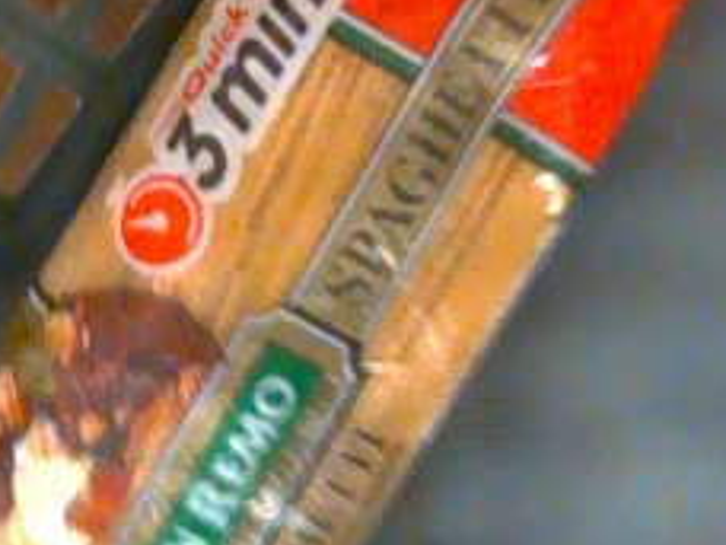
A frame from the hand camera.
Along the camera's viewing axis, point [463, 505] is 21.5 cm out.
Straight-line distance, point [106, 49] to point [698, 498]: 14.7 cm.
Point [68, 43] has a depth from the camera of 19.4 cm.
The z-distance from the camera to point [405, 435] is 19.2 cm.
